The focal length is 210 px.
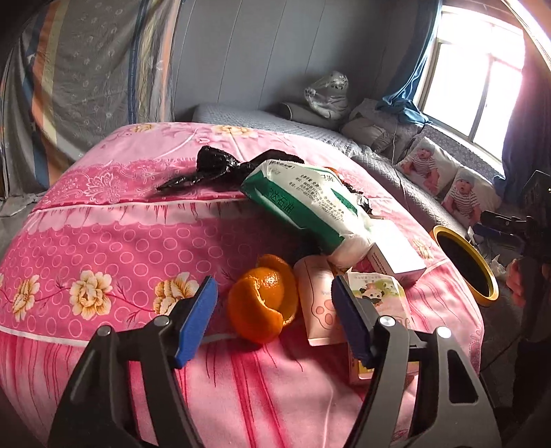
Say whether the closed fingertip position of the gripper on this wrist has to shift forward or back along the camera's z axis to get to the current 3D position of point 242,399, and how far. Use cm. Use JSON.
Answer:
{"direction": "back", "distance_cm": 3.6}

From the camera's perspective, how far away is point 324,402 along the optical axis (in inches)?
3.80

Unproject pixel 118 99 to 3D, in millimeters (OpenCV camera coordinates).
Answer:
(-985, -783, 873)

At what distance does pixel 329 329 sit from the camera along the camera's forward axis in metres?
0.142

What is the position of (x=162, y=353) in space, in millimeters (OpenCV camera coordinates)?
(-37, 43, 53)

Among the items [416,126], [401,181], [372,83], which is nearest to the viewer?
[401,181]

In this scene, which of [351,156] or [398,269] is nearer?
[398,269]

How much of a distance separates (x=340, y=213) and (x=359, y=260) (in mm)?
61

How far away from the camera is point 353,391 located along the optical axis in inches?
4.01

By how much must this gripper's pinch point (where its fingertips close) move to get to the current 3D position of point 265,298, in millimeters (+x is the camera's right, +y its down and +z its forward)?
(-7, 17, 9)

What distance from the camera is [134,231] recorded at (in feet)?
0.609

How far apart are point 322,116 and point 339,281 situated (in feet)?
6.614

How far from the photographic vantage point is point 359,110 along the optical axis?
1.828m

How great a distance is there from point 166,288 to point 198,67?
1.905 metres

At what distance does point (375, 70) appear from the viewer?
184.6cm

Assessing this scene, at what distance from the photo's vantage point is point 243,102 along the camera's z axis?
172.4 cm

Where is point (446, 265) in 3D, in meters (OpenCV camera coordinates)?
(0.285, 0.069, 0.263)

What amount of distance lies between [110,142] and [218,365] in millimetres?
512

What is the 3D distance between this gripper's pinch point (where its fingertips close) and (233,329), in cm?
5.3

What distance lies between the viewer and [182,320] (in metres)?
0.072

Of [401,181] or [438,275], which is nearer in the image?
[438,275]

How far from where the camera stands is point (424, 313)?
0.585 feet

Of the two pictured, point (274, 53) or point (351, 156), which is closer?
point (351, 156)

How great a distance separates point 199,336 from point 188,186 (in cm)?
24.2

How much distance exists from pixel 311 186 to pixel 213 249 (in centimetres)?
11.3

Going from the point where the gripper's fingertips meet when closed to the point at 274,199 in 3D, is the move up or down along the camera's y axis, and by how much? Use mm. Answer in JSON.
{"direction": "up", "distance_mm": 60}

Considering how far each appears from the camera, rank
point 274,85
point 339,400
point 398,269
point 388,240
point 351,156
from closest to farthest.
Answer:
point 339,400, point 398,269, point 388,240, point 351,156, point 274,85
